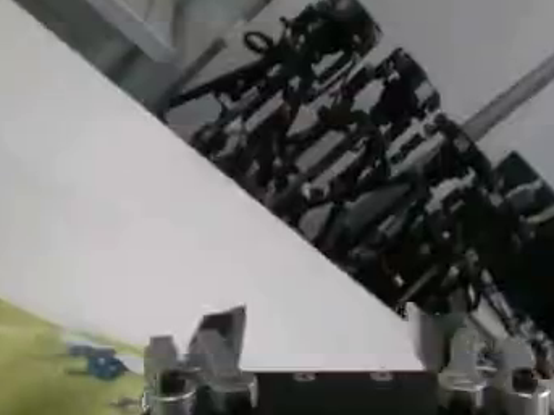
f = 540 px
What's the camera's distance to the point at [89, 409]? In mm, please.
255 mm
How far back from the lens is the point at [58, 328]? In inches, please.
11.0 in
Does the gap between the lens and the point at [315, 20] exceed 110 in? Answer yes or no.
no
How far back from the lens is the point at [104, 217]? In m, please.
0.380 m
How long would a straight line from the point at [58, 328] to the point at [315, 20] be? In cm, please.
108.4 cm
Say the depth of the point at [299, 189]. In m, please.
1.387 m
